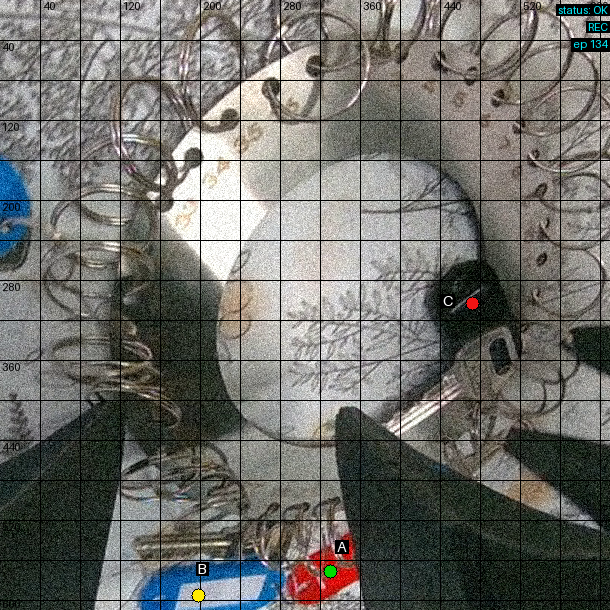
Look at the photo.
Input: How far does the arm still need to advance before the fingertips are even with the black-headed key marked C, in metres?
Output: 0.040 m forward.
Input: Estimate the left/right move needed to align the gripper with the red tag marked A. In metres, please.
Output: 0.036 m right, roughly.
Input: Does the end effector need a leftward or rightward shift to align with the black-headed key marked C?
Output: The answer is right.
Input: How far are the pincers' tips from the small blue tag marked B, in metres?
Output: 0.074 m, roughly.
